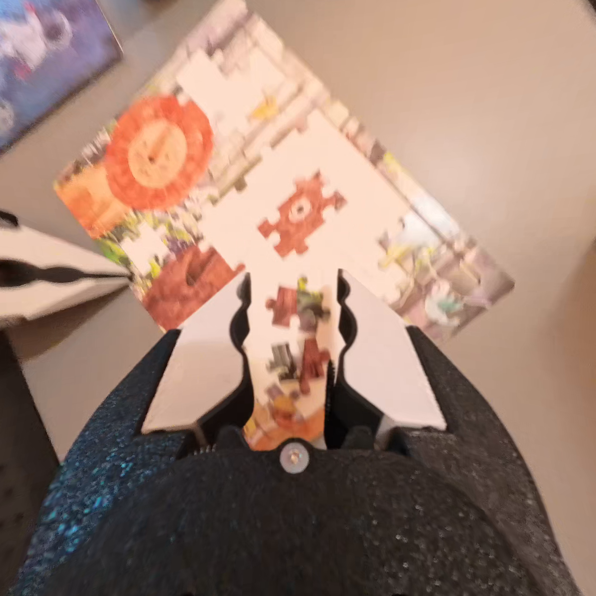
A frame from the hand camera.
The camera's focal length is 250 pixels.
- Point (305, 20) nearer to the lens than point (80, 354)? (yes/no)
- yes
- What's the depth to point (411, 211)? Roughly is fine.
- 17 cm
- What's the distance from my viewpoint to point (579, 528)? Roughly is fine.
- 16 cm
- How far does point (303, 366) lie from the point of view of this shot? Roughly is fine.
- 18 cm
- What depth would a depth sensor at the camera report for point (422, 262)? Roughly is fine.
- 17 cm
